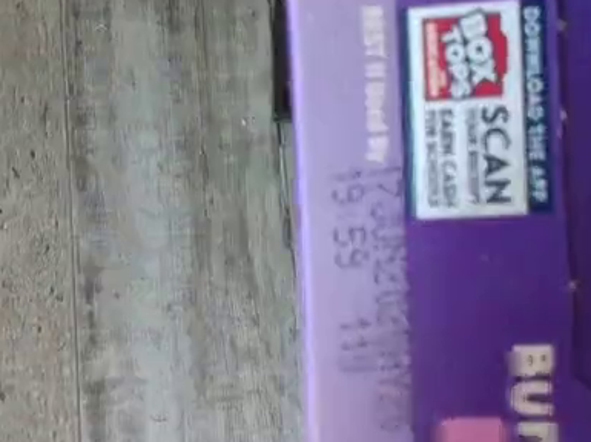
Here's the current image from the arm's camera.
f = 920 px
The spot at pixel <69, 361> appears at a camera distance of 372 mm.
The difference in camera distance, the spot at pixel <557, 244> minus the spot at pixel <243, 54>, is -272 mm.
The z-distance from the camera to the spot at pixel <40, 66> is 374 mm.
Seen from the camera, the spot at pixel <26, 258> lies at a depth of 372 mm.
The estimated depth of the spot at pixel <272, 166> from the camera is 382 mm.
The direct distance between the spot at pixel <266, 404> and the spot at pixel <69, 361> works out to 82 mm.
